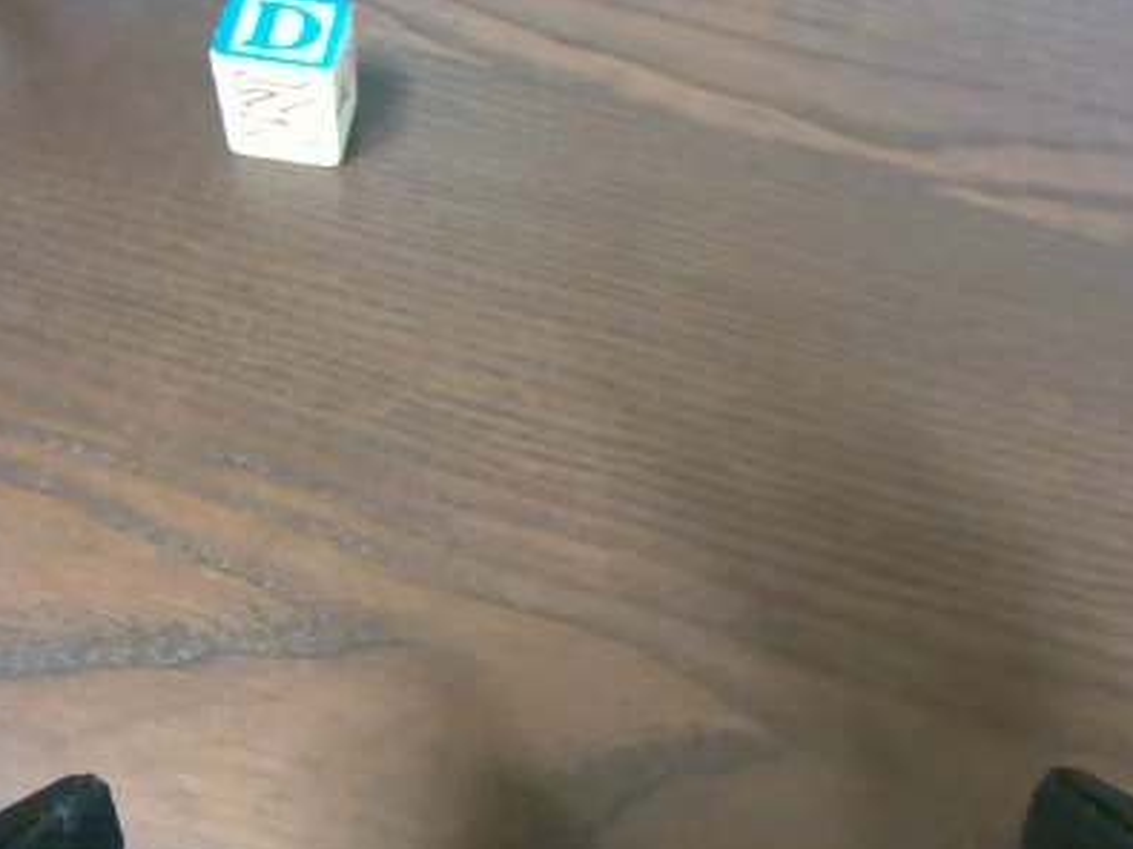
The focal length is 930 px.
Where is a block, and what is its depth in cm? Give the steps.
Location: (285, 53)
Edges: (216, 80), (354, 80)
Span in the image = 354 - 216 = 138 px
Physical span ≈ 3.3 cm
Depth = focal length · physical span / span in the image = 930 · 3.3 / 138 = 22.2 cm
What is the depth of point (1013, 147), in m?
0.294
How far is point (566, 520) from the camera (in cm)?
20.9
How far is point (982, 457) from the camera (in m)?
0.233
